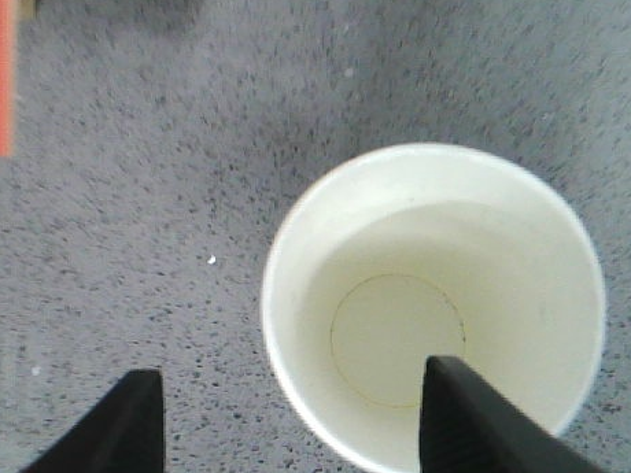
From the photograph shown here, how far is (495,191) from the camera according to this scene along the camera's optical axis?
20.0 centimetres

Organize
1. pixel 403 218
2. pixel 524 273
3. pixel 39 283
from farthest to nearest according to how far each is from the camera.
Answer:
1. pixel 39 283
2. pixel 403 218
3. pixel 524 273

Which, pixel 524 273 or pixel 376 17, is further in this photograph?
pixel 376 17

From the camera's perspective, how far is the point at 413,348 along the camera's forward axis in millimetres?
298

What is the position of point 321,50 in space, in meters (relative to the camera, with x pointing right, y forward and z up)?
(0.003, 0.351, 0.096)

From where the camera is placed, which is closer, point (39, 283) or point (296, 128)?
point (39, 283)

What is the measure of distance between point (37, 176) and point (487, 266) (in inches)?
8.60

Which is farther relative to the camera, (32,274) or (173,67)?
(173,67)

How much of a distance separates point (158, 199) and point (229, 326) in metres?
0.072

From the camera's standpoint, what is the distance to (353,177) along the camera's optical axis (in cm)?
20.4

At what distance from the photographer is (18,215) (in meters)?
0.321

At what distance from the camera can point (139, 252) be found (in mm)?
318

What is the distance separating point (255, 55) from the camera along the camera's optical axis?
1.152 ft

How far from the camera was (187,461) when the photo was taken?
11.59 inches

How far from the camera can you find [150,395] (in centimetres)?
10.6

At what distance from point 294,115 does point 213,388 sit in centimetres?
13.9

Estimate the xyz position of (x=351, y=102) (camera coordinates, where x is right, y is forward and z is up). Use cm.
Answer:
(1.8, 34.2, 6.7)

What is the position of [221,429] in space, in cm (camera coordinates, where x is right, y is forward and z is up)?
(-4.1, 29.7, -8.5)

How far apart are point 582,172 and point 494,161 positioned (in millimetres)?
151

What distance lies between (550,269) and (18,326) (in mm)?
234

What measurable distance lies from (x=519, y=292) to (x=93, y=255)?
0.643 feet

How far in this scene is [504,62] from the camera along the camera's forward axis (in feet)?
1.125

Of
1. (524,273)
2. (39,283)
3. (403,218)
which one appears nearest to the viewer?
(524,273)
